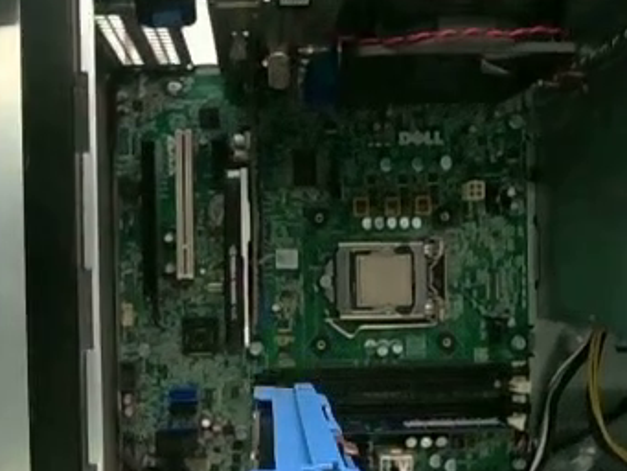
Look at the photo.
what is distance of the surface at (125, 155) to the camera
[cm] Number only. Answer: 42.7
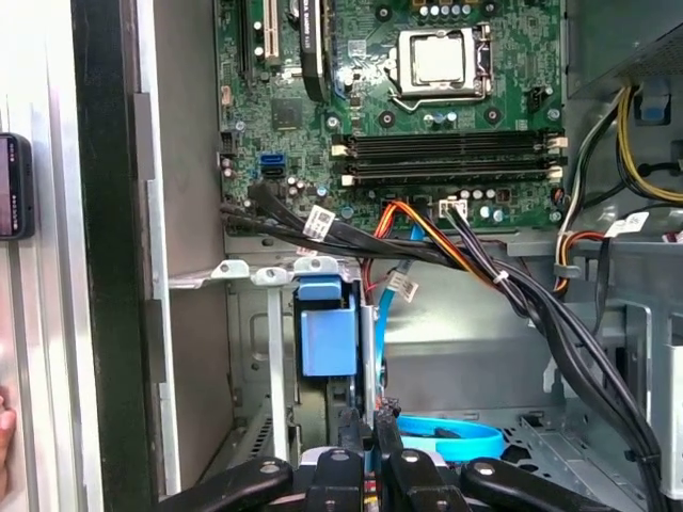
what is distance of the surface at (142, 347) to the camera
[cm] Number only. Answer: 15.3
